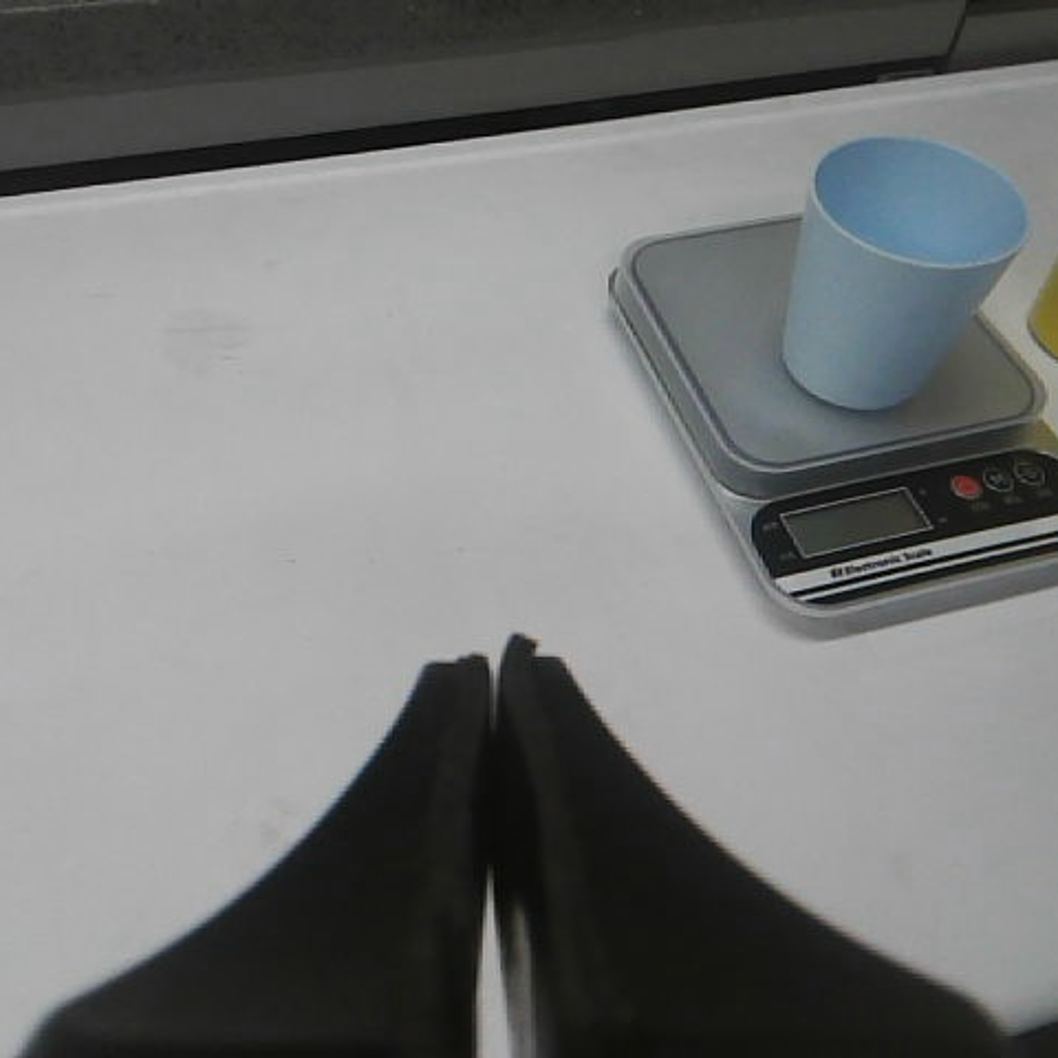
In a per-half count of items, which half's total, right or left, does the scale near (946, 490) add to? Right.
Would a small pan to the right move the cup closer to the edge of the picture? No.
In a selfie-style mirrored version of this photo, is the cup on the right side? No.
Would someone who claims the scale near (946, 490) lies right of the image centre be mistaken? No.
